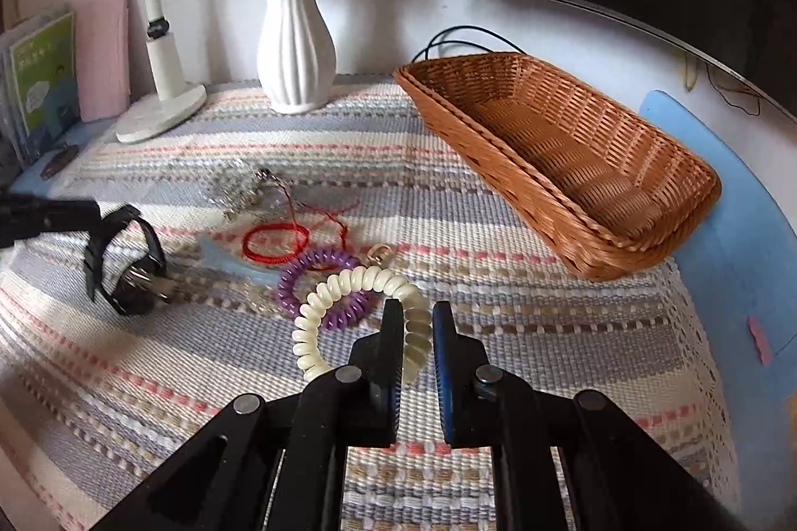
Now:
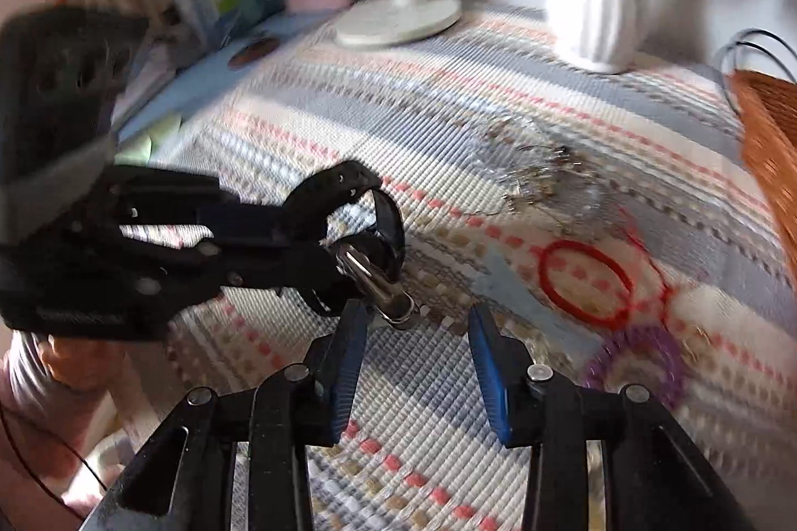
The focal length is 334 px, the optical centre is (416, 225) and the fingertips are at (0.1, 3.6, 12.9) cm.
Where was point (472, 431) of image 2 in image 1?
[225, 360]
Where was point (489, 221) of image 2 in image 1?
[215, 231]
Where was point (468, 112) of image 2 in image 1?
[202, 169]
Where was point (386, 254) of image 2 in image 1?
[155, 266]
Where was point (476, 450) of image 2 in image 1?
[232, 372]
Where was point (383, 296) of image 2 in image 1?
[157, 287]
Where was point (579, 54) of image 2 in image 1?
[285, 103]
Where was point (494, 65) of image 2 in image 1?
[225, 131]
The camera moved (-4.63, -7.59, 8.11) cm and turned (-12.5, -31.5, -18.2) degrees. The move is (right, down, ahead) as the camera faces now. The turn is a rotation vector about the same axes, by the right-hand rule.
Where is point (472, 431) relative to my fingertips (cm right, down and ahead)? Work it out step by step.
In image 1: (225, 360)
Lens distortion: too large to triangulate
Depth ≈ 12.5 cm
Right of the camera ≈ 2.4 cm
Down from the camera ≈ 9.1 cm
From the fingertips = (right, down, depth) - fingertips = (2.4, 9.1, 12.5) - (0.1, 3.6, 12.9) = (2.3, 5.5, -0.4) cm
Between the fingers? no
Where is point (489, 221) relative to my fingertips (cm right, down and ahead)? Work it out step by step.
In image 1: (215, 231)
Lens distortion: too large to triangulate
Depth ≈ 18.4 cm
Right of the camera = (x - centre x) × depth / focal length = (489 - 416) × 18.4 / 334 = 4.0 cm
Down from the camera = (y - centre y) × depth / focal length = (221 - 225) × 18.4 / 334 = -0.2 cm
From the fingertips = (right, down, depth) - fingertips = (4.0, -0.2, 18.4) - (0.1, 3.6, 12.9) = (3.9, -3.8, 5.5) cm
Between the fingers? no
